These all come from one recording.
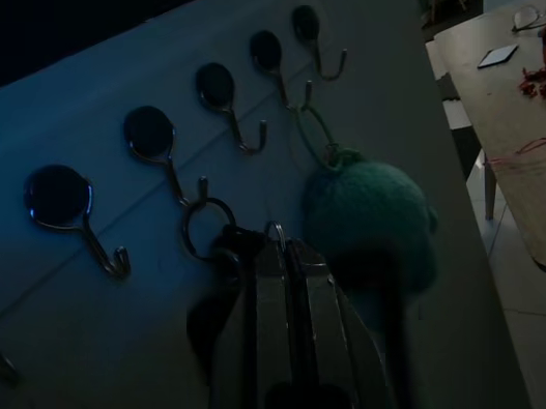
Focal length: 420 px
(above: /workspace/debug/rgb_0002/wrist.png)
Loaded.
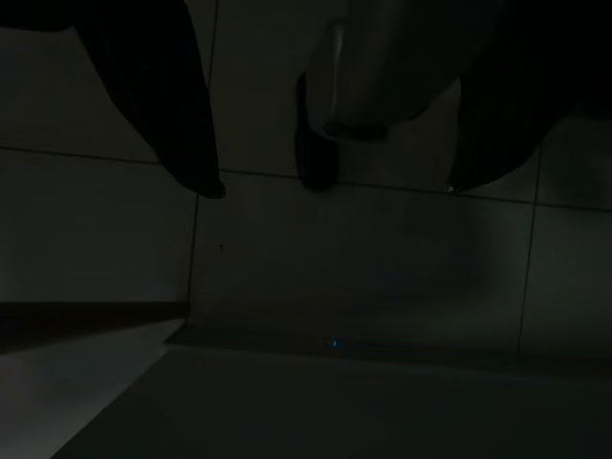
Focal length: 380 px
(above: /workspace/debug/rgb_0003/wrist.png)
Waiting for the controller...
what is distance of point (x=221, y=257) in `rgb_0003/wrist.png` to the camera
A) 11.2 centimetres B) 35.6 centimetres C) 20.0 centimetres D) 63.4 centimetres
D
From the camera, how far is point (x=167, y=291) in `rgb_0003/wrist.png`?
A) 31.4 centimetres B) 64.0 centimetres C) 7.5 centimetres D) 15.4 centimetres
B
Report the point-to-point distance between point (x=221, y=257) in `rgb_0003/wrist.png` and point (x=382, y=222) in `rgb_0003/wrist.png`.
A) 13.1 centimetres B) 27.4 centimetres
B
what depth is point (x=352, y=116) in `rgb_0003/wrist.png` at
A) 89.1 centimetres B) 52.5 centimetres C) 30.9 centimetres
C
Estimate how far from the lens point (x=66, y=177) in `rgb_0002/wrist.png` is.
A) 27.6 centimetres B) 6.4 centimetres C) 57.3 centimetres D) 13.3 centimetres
D
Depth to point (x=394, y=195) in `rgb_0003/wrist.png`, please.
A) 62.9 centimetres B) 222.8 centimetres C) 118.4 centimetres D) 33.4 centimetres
A
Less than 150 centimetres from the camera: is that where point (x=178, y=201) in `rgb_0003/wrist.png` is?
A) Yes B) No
A
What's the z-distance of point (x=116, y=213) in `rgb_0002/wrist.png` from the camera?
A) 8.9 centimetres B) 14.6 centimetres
B
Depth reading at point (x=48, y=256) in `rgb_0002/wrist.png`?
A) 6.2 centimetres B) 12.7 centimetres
B
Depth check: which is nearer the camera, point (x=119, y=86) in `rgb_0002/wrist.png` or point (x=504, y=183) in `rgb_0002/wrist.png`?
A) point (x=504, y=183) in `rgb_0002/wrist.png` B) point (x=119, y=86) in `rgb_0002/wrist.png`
B
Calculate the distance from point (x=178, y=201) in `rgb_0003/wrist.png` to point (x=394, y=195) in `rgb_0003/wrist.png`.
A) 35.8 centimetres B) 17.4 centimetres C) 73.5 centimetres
A
